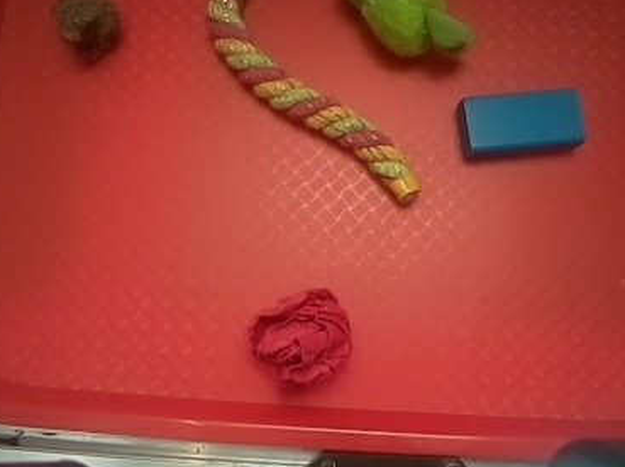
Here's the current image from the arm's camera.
If the wrist camera rolled 180 degrees about its lens axis, on which side of the green plush toy would the rock appear, left or right?
Right

If the frame were rotated by two half-turns, where would the dark red foil ball sit relative to the blue block at [522, 122], left or right?
Left

Tap the green plush toy on its left side, camera view. Does the green plush toy end up farther or closer, relative to the blue block at [522, 122]?
Closer

If the hand sits mid-frame, which side of it, right or left, has more room to spare because of the rock?
Right

